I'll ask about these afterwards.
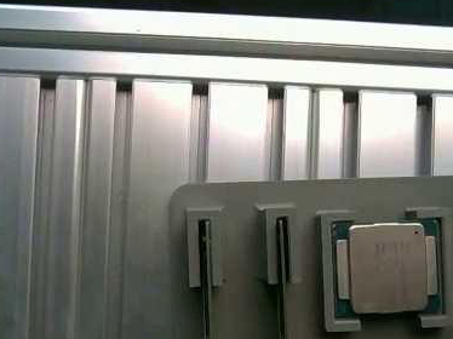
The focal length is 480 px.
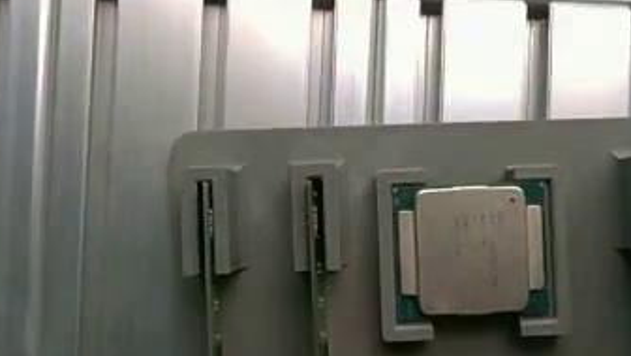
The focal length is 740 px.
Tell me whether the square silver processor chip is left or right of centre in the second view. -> Right.
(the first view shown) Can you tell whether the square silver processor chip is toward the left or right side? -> Right.
